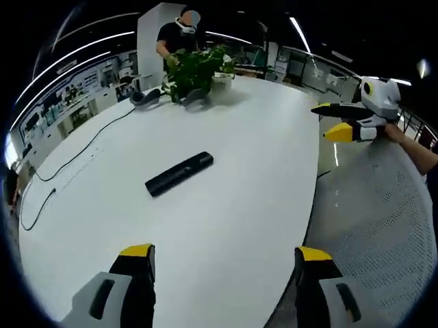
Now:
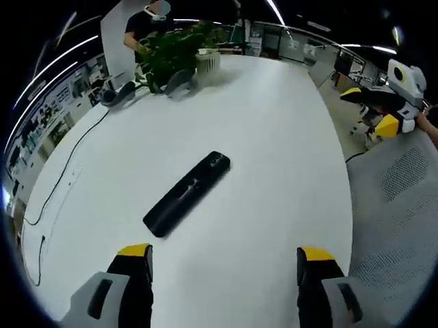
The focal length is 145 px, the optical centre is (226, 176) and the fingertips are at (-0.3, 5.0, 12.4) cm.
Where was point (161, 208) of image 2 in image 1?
[159, 179]
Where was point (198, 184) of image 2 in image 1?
[188, 168]
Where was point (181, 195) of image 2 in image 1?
[176, 172]
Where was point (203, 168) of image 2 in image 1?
[195, 160]
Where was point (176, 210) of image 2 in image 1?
[170, 181]
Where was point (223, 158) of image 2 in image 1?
[210, 157]
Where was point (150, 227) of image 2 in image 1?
[149, 189]
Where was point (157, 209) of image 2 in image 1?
[156, 179]
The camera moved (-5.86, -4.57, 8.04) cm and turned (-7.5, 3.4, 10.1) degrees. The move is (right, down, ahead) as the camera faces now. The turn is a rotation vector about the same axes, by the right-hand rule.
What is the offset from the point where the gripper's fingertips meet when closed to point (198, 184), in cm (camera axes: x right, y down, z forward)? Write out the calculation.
In image 1: (188, 168)
Lens distortion: small
Corrected for the turn = (188, 168) rotated by (7.5, -3.4, -10.1) degrees = (176, 156)
Parallax in y = 156 - 184 = -28 px
Pixels from centre = 156 - 176 = -20 px
Depth = (focal length · move down - pixels from centre · move ahead) / parallax = (145 · (-4.57) - (-20) · 8.04) / (-28) = (-662.65 - (-160.8)) / (-28) = -501.85 / (-28) = 17.9 cm
Right of the camera ≈ -3.6 cm
Down from the camera ≈ 0.9 cm
From the fingertips = (right, down, depth) - fingertips = (-3.6, 0.9, 17.9) - (-0.3, 5.0, 12.4) = (-3.3, -4.1, 5.5) cm
Between the fingers? no
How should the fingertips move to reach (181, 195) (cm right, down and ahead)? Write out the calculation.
In image 1: (176, 172)
Lens distortion: small
Corrected for the turn = (176, 172) rotated by (7.5, -3.4, -10.1) degrees = (164, 163)
Parallax in y = 163 - 195 = -32 px
Pixels from centre = 163 - 176 = -13 px
Depth = (focal length · move down - pixels from centre · move ahead) / parallax = (145 · (-4.57) - (-13) · 8.04) / (-32) = (-662.65 - (-104.52)) / (-32) = -558.13 / (-32) = 17.4 cm
Right of the camera ≈ -5.7 cm
Down from the camera ≈ 2.3 cm
From the fingertips = (right, down, depth) - fingertips = (-5.7, 2.3, 17.4) - (-0.3, 5.0, 12.4) = (-5.4, -2.7, 5.0) cm
Between the fingers? no
